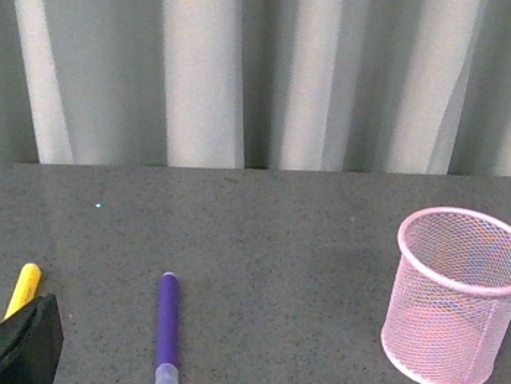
> What is the remaining forward travel for the fingers to reach the purple pen located at 167,308?
A: 0.815 m
B: 0.471 m
C: 0.157 m
D: 0.272 m
D
> is the purple pen located at 167,308 on the gripper's right side
A: Yes
B: No
B
